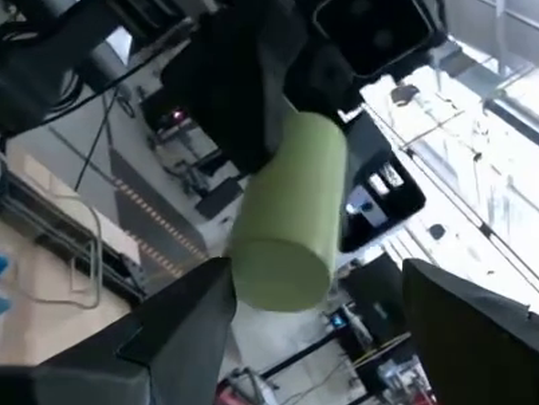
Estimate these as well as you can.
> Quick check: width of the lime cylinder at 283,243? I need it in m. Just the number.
0.028
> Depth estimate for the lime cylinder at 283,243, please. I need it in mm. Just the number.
107
